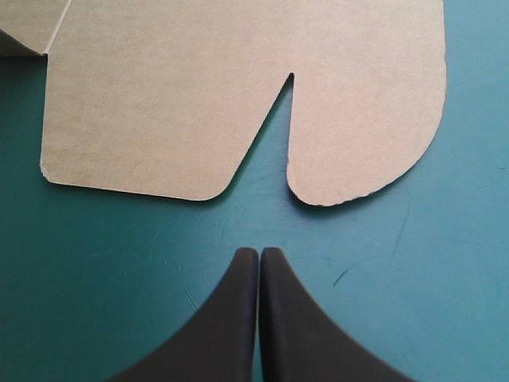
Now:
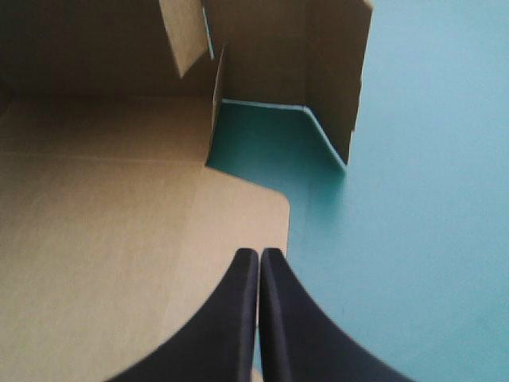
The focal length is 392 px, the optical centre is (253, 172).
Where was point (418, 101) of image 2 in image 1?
out of view
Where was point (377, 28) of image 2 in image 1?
out of view
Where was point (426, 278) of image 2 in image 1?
out of view
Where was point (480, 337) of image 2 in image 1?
out of view
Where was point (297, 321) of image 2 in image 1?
on the gripper
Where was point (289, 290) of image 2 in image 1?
on the gripper
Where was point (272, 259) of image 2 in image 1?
on the gripper
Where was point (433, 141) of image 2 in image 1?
out of view
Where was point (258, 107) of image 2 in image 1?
out of view
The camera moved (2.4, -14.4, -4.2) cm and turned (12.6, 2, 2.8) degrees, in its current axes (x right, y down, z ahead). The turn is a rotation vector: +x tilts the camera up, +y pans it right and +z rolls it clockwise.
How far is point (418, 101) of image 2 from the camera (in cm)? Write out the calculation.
In image 1: out of view, so can't triangulate
Estimated depth ≈ 45.4 cm
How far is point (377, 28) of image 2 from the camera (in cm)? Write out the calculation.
In image 1: out of view, so can't triangulate
Estimated depth ≈ 53.2 cm
